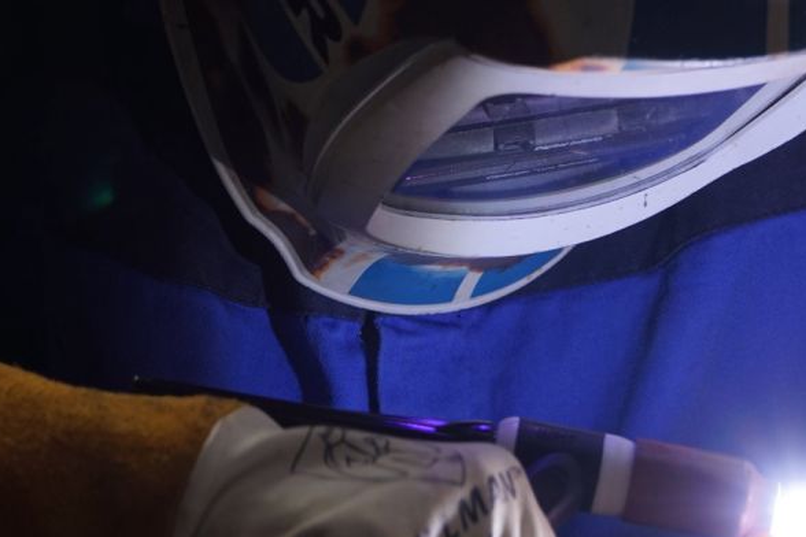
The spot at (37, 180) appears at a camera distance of 680 mm.
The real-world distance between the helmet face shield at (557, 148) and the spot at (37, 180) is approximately 182 mm.
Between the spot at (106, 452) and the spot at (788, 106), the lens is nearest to the spot at (106, 452).
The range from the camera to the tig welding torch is 587 mm.
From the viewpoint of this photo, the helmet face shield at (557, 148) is 658 mm away.
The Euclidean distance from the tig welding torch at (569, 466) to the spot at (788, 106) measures 150 mm.
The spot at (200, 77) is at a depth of 661 mm.
